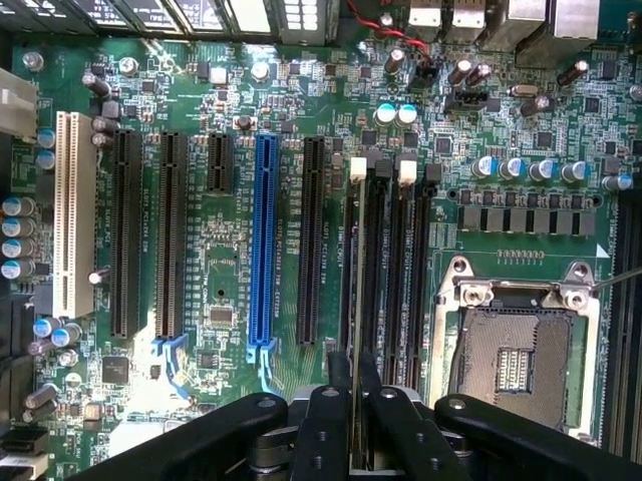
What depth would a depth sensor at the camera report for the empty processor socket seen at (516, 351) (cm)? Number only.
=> 17.9
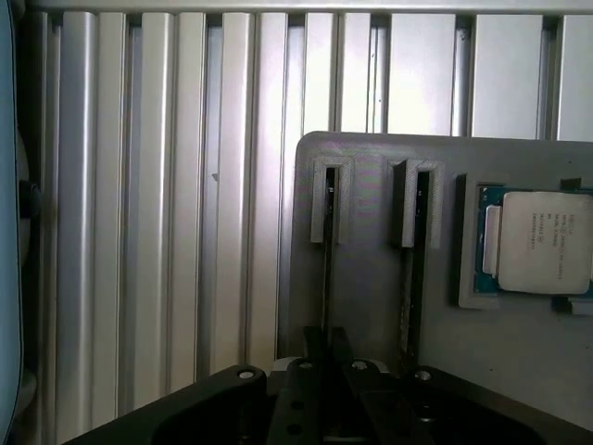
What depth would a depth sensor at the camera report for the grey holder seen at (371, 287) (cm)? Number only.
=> 16.7
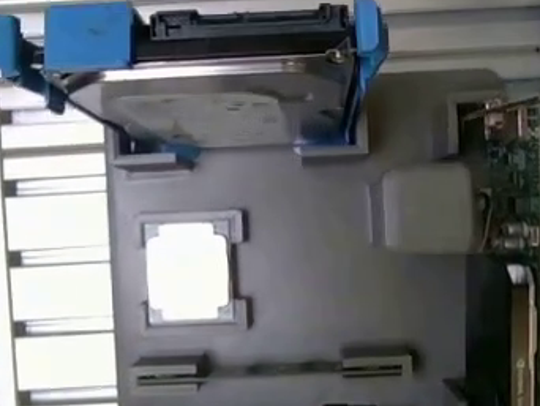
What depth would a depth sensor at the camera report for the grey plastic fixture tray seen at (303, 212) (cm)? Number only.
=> 33.7
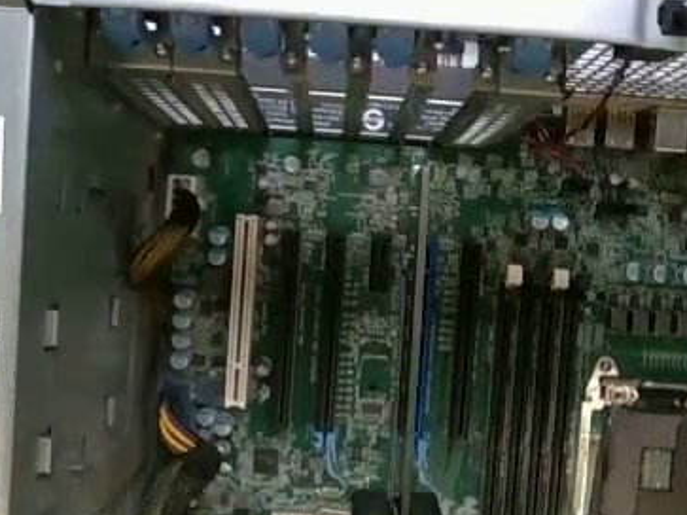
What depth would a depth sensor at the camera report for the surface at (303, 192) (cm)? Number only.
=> 34.4
